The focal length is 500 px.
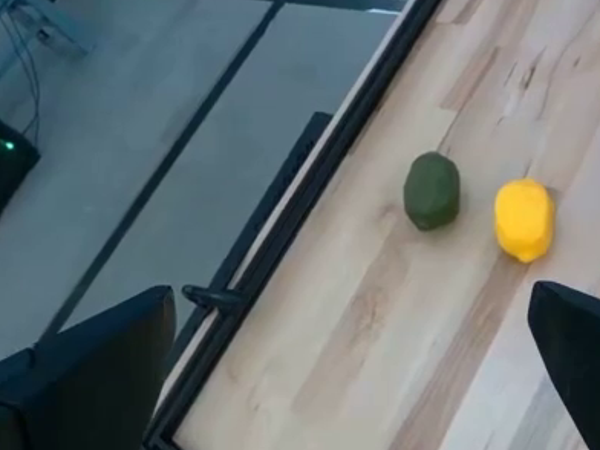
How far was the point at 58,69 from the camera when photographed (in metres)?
3.014

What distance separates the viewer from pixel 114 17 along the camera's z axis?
3010mm

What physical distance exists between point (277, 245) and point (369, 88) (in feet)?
0.702

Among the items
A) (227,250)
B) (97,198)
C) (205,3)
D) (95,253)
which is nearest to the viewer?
(227,250)

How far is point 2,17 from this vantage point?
2836 millimetres

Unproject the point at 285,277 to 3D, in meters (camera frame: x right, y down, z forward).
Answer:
(-0.015, 0.055, 0.523)

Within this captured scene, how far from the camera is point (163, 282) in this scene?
181.6 centimetres

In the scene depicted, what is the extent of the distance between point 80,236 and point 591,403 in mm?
2320

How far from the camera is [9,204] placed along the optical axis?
256.5 centimetres

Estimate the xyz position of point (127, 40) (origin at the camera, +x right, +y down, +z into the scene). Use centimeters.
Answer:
(-97.2, -104.1, 278.4)

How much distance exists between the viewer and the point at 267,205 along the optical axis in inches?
37.44

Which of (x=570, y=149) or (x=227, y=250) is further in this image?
(x=227, y=250)

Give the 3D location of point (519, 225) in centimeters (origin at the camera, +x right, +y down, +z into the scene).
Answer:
(17.6, 0.1, 39.4)

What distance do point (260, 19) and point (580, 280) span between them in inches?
85.99

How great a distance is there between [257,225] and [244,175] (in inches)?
37.66

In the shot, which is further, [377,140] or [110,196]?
[110,196]

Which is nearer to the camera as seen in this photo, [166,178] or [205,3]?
[166,178]

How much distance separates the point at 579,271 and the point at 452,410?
15.3 cm

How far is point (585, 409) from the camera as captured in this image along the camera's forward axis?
89 millimetres

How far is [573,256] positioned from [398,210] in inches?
6.39

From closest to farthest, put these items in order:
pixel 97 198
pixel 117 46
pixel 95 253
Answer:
1. pixel 95 253
2. pixel 97 198
3. pixel 117 46

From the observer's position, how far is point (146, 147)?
2.246 meters

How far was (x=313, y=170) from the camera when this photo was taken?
55.5 cm
